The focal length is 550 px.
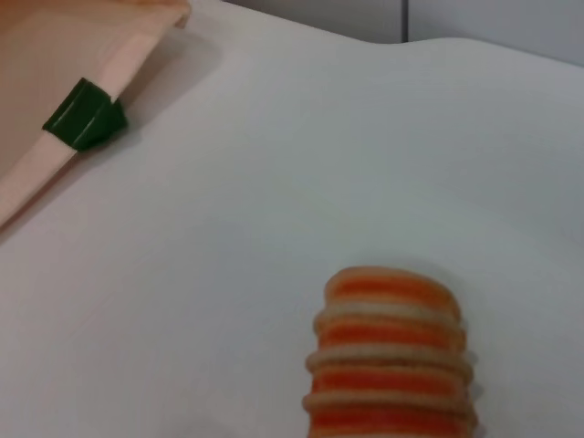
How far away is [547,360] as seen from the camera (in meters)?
0.224

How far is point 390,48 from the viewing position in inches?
13.49

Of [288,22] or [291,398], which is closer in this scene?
[291,398]

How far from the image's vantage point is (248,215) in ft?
0.947

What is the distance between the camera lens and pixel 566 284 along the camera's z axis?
9.50 inches

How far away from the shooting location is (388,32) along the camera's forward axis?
36.8 cm

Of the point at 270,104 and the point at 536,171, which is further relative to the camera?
the point at 270,104

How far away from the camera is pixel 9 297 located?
28.4 centimetres

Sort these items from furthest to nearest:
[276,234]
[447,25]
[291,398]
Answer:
[447,25] > [276,234] > [291,398]

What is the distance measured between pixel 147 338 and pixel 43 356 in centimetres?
5.0

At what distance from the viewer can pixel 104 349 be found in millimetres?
254

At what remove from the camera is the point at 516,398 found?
0.715 ft

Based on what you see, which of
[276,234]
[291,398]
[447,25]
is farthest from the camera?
[447,25]

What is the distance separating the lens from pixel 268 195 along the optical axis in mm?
294

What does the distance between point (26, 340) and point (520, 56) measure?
30.4cm

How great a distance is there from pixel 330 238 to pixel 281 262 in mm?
27

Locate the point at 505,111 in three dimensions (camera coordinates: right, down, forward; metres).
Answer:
(0.111, -0.058, 0.300)

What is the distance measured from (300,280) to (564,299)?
0.115 meters

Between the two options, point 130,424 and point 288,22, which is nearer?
point 130,424

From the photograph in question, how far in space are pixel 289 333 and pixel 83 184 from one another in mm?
161

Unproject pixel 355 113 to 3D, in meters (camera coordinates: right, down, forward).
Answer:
(0.033, -0.061, 0.318)

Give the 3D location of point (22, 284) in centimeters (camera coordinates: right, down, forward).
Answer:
(-14.2, 3.3, 28.8)

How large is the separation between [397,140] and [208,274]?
0.124 meters
